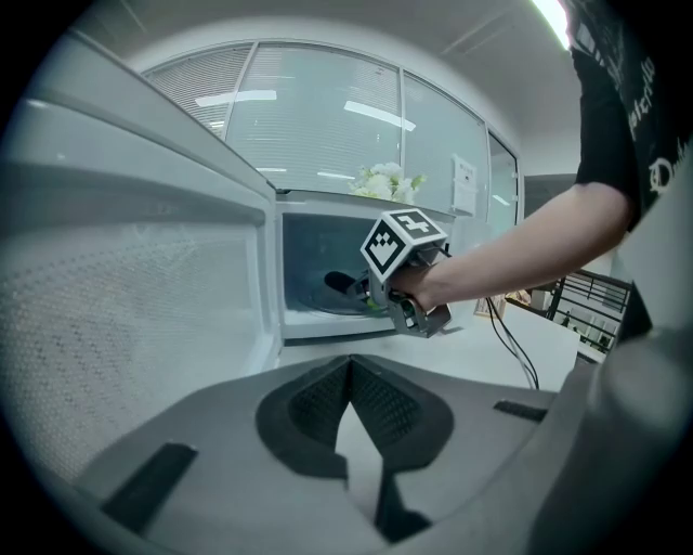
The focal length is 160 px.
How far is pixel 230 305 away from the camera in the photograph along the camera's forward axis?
4.74 inches

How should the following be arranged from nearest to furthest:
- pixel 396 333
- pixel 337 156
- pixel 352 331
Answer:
pixel 352 331, pixel 396 333, pixel 337 156

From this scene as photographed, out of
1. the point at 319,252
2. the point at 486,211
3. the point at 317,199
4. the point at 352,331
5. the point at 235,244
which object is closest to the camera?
the point at 235,244

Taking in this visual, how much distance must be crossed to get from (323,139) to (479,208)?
1449 millimetres

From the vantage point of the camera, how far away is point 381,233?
0.20 metres

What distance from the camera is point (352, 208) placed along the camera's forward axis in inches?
9.30

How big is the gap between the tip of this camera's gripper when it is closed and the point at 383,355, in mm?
184

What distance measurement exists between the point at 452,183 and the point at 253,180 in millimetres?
1463

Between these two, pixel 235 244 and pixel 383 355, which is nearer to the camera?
pixel 235 244

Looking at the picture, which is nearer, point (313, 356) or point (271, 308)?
point (271, 308)

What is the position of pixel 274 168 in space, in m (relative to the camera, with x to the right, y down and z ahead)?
(-0.391, -0.577, 0.735)

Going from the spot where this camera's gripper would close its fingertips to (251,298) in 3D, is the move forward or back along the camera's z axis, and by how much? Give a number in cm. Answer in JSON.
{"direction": "forward", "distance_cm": 5.6}

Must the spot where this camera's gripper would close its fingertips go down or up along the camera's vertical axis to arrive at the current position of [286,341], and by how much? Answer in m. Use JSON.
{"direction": "down", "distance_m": 0.067}

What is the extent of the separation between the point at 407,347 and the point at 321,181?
2.920 feet

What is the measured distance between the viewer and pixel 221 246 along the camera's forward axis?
10.5cm

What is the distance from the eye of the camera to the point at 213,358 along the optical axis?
0.293 ft

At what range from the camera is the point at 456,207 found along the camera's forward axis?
3.711 feet

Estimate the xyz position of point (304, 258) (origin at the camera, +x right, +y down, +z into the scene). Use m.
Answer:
(-0.134, -0.057, 0.495)

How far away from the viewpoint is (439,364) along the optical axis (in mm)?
237

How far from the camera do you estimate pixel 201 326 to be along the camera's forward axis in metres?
0.08

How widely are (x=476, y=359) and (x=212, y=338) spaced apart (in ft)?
1.26

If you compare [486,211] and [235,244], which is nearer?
[235,244]

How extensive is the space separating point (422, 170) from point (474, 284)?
46.25 inches

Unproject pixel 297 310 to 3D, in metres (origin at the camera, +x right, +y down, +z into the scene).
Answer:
(-0.098, 0.065, 0.305)

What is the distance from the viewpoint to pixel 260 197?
14.5cm

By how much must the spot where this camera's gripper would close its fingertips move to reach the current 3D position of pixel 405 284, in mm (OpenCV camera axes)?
(70, -43, 103)

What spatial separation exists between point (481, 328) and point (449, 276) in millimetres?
314
